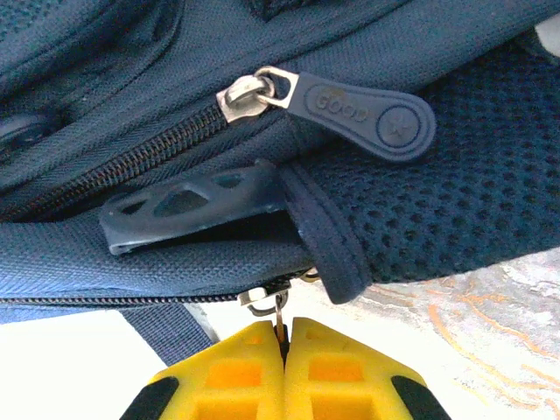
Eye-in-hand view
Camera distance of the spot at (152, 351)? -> Maybe 16.5 centimetres.
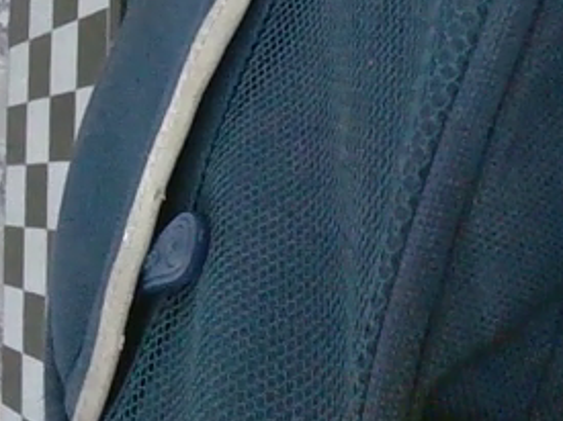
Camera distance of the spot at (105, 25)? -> Maybe 42.6 centimetres.
